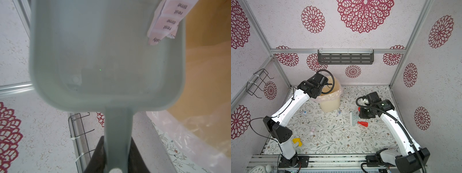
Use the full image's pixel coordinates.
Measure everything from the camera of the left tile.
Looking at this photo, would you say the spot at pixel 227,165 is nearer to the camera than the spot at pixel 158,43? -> Yes.
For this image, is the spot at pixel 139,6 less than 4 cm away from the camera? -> No.
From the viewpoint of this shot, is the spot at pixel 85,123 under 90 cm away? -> Yes.
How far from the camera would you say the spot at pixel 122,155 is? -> 7.2 cm.
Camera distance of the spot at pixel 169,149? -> 44.4 cm.
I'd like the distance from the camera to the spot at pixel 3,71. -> 37.7 cm.
